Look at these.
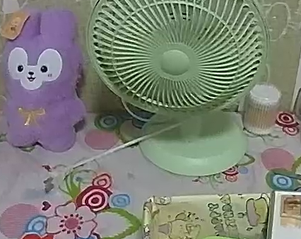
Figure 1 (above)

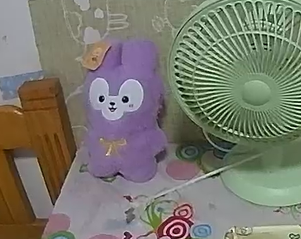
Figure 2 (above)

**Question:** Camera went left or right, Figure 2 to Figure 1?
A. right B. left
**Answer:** A

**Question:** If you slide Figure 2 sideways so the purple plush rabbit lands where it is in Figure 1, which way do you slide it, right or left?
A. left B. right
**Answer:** A

